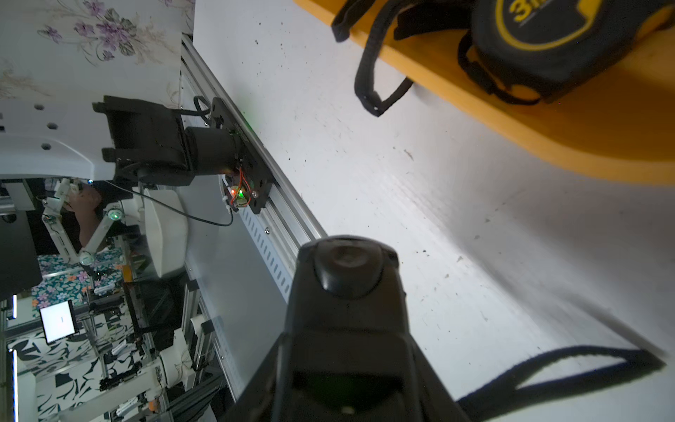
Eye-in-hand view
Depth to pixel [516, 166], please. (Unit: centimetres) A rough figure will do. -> about 13 centimetres
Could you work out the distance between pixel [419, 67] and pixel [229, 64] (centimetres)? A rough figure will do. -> about 36 centimetres
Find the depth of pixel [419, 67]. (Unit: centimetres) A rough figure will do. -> about 10 centimetres
